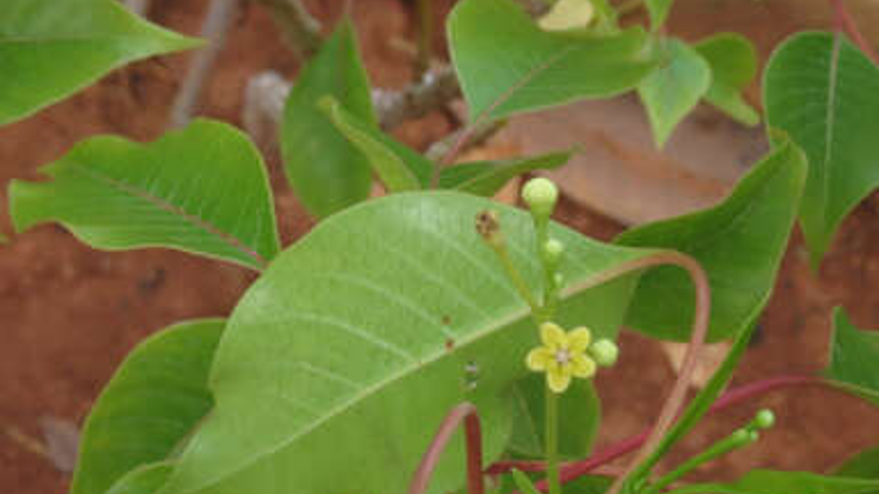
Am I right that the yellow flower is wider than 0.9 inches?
no
